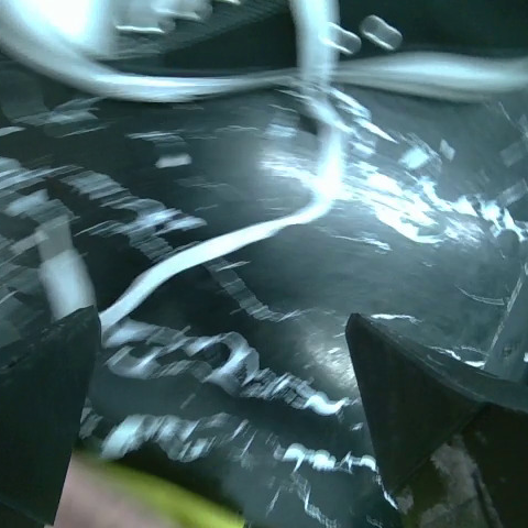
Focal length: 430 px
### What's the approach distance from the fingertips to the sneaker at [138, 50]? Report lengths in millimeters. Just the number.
117

